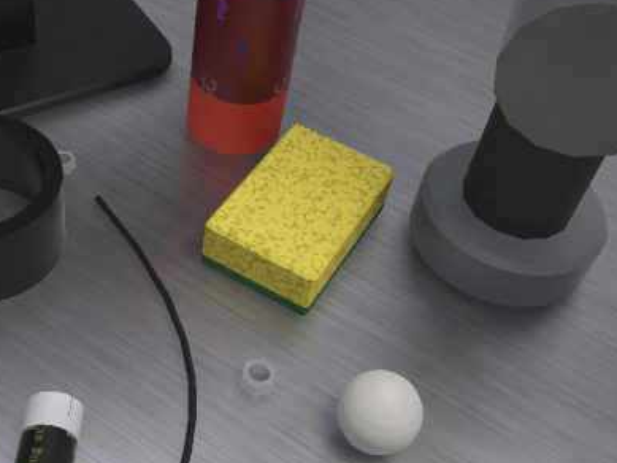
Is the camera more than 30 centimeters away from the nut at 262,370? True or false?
true
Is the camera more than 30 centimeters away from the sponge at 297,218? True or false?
true
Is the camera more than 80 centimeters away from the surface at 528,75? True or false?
false
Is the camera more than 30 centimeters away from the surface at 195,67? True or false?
true
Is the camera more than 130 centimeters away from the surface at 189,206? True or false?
false
